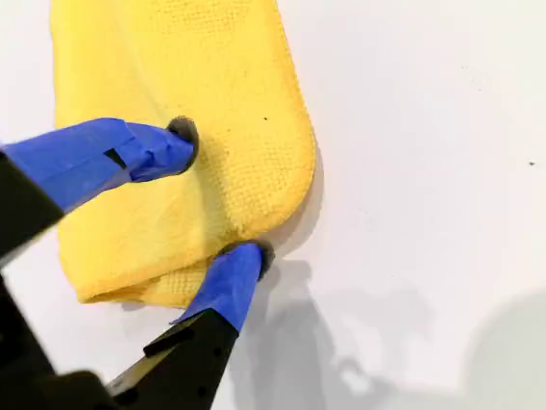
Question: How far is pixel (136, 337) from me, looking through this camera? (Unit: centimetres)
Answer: 19.6

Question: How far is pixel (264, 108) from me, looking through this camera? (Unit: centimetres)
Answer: 14.1

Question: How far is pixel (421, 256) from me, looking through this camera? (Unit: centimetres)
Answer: 12.9

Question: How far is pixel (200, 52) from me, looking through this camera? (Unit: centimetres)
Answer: 15.0

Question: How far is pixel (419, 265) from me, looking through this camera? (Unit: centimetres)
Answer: 12.9

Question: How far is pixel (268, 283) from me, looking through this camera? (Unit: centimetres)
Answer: 15.9

